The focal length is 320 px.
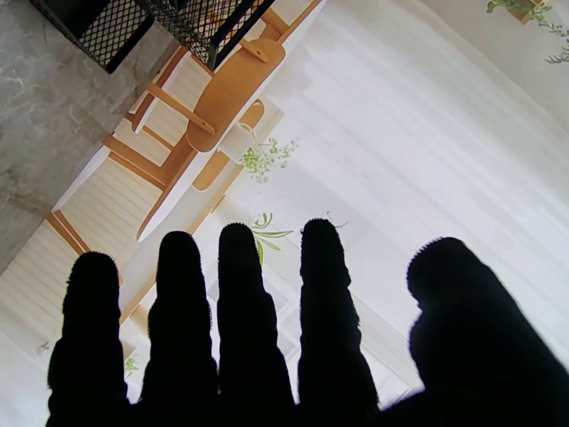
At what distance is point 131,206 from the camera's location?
0.45 meters

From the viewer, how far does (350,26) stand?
43.3 centimetres

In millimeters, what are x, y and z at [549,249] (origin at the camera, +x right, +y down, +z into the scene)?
(347, 47, 444)

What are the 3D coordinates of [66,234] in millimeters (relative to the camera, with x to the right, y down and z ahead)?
(-314, 30, 445)

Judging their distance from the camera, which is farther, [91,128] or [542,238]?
[542,238]

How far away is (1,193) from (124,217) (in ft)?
0.55

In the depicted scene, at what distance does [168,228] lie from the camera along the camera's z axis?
0.45 m

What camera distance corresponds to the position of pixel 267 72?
429 millimetres

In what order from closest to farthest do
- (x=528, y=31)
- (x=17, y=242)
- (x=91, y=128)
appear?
(x=91, y=128)
(x=17, y=242)
(x=528, y=31)

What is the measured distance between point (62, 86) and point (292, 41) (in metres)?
0.29

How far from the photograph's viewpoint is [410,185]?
1.429ft

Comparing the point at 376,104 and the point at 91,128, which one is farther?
the point at 376,104

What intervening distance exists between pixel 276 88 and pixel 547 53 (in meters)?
0.35

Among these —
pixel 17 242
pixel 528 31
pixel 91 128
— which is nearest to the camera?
pixel 91 128

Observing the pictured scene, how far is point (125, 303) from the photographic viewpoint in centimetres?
45.8

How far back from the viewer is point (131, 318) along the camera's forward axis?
45.9 cm

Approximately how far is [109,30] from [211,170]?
0.23 meters

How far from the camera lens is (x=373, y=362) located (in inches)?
17.30

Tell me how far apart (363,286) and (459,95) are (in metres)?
0.28

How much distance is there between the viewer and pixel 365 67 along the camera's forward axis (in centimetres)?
43.2

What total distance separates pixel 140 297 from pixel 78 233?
12.9 centimetres

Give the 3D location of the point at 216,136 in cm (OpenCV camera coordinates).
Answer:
(-9.3, -10.5, 43.5)

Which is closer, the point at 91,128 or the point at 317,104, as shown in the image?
the point at 91,128
